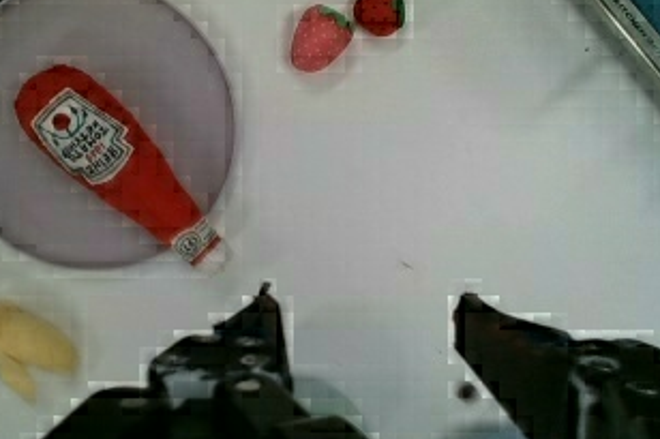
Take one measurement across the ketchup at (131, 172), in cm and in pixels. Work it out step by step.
Real size ≈ 20.7 cm
Edges: (30, 80), (223, 257)
Size in the image = sqrt((223 - 30)^2 + (257 - 80)^2) = 262 px
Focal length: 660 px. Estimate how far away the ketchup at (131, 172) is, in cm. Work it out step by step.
Depth = focal length * real size / size in the image = 660 * 20.7 / 262 = 52.1 cm
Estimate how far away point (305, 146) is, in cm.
56.7
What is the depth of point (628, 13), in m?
0.587
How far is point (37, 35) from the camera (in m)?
0.532
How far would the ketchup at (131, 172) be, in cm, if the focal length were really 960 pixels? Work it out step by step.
Depth = focal length * real size / size in the image = 960 * 20.7 / 262 = 75.8 cm
